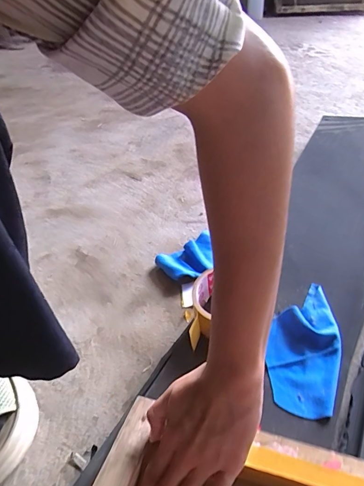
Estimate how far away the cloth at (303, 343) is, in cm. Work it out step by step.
Edge pixels: (313, 283), (295, 415)
Real span ~ 15.7 cm
Apparent span = sqrt((313 - 295)**2 + (415 - 283)**2) = 133 px
Focal length ~ 340 px
Depth = focal length * real span / apparent span = 340 * 15.7 / 133 = 40.1 cm
